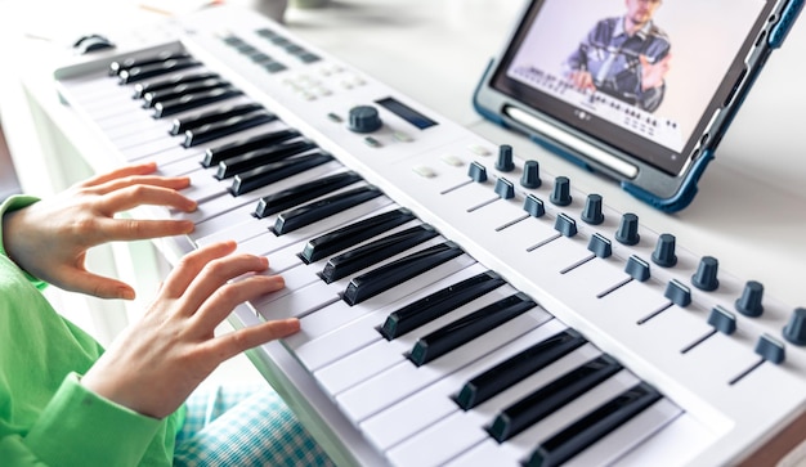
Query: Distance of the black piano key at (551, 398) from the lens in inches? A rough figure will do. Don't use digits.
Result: Twenty-five inches
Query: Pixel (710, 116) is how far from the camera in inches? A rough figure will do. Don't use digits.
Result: Thirty inches
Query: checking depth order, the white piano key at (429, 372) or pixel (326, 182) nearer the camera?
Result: The white piano key at (429, 372)
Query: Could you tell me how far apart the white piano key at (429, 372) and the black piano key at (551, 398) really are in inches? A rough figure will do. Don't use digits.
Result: Three inches
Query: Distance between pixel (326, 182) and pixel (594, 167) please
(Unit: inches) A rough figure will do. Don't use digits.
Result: Seven inches
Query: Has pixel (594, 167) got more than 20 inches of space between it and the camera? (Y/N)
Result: Y
